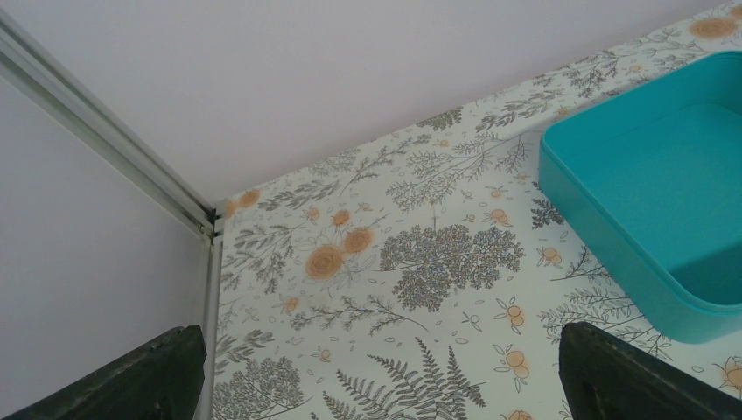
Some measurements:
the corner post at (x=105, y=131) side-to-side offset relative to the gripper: Left by 28.0 centimeters
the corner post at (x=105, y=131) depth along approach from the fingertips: 30.6 centimeters
